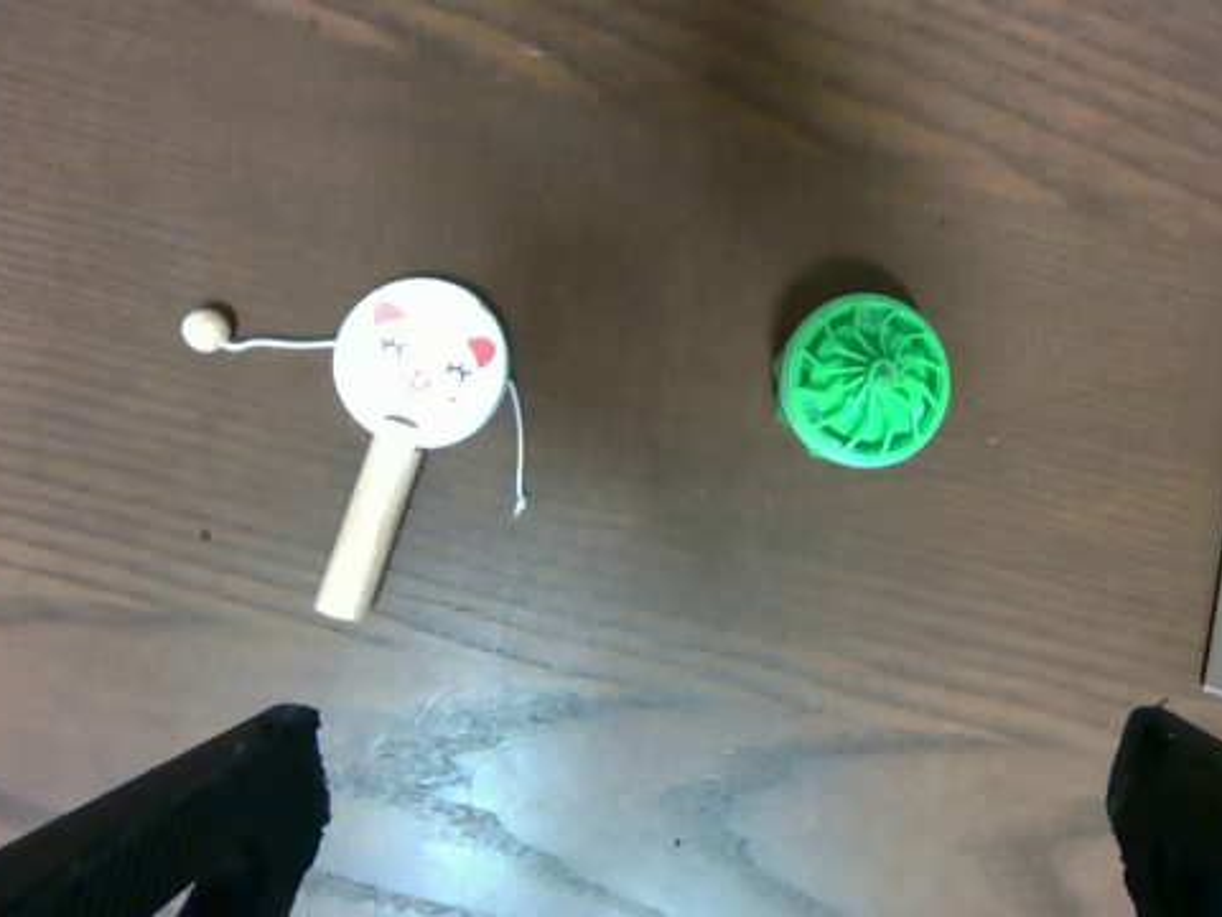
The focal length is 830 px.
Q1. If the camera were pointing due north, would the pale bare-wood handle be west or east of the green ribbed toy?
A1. West

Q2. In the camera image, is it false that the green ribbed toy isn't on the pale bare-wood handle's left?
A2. No

